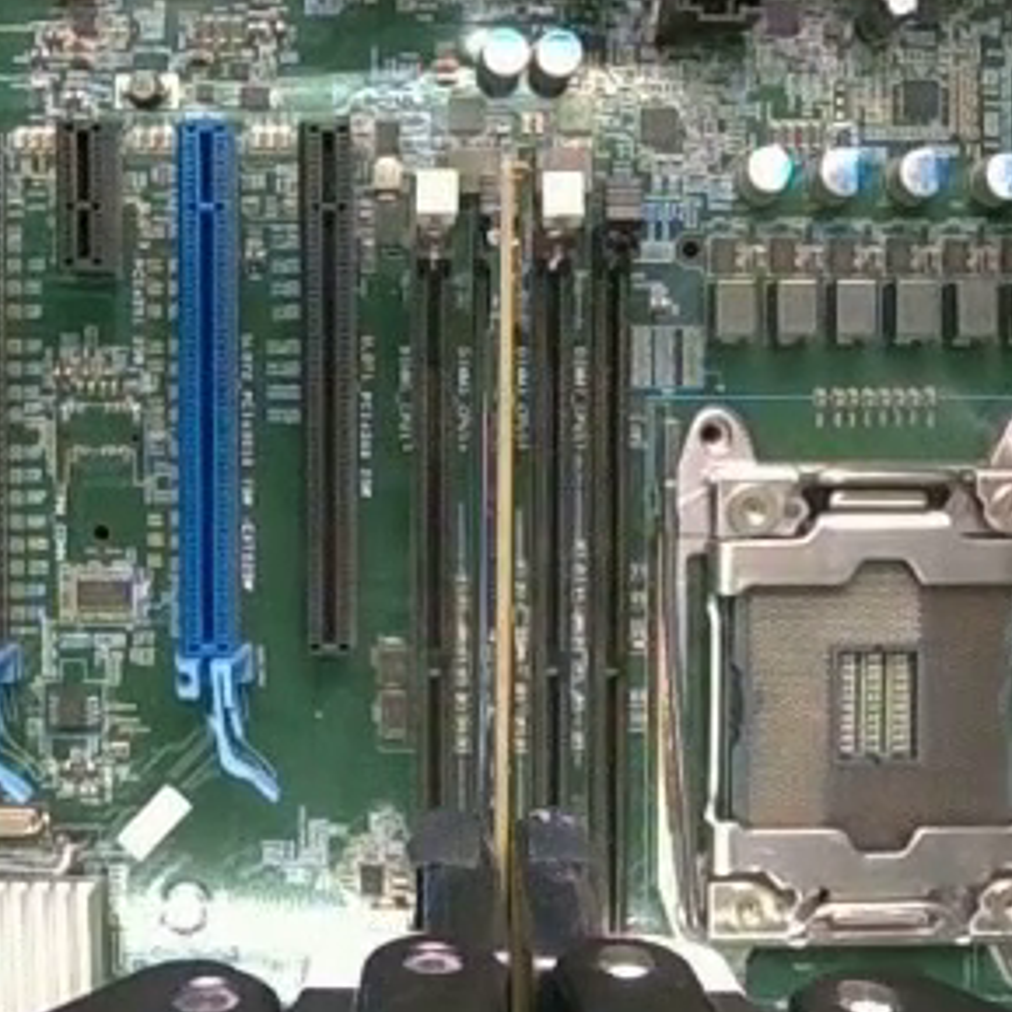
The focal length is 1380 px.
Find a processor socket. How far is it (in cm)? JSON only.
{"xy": [870, 691], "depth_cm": 24.0}
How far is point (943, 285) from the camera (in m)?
0.24
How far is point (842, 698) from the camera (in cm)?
24.0
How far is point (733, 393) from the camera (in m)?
0.24
